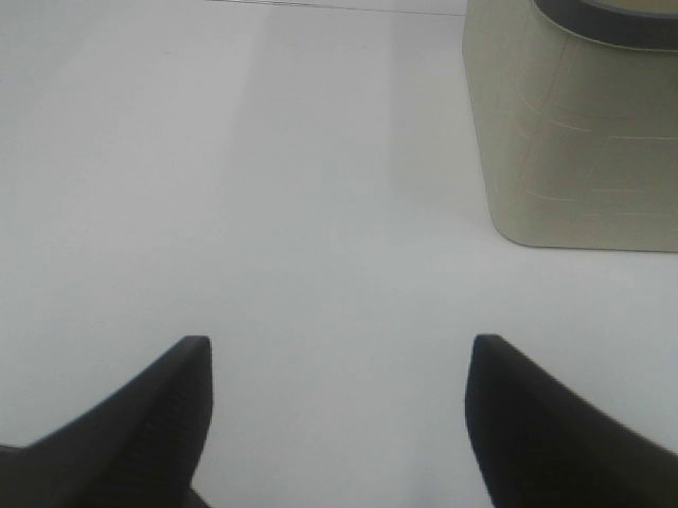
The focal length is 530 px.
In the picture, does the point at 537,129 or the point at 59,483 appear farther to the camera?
the point at 537,129

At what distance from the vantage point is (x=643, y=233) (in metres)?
0.410

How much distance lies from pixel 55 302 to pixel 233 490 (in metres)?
0.197

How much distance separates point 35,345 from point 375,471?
0.820ft

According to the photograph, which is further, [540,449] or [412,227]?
[412,227]

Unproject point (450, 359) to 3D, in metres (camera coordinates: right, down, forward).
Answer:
(0.078, 0.086, 0.371)

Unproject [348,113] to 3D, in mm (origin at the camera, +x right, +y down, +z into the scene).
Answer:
(9, -124, 536)

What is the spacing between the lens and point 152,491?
86mm

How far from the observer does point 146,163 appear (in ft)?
1.605

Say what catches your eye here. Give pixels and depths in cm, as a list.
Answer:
- beige container [572, 159]: 35.4 cm

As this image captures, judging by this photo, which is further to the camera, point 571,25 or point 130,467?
point 571,25

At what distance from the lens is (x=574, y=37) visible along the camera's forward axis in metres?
0.293

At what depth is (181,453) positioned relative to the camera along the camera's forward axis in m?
0.099

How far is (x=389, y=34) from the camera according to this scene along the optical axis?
0.626 m

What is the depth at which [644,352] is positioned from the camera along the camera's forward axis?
0.376 m

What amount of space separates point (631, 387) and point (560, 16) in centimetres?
24.4

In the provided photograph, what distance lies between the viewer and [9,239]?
0.433 metres

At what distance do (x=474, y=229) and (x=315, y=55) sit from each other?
0.287m
